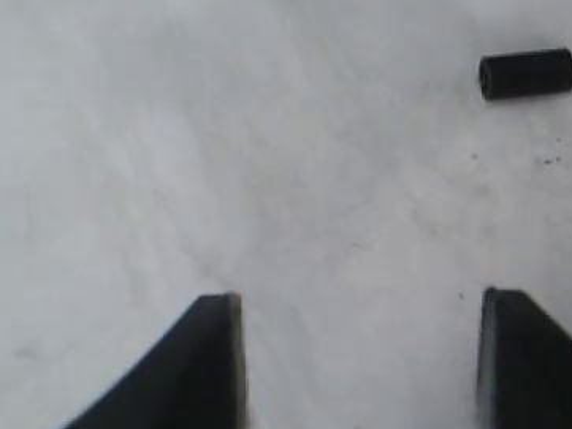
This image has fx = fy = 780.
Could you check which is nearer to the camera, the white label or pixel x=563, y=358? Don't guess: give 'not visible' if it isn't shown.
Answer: not visible
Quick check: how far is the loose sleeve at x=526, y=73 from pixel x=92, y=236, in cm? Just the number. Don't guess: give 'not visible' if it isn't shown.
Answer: 18
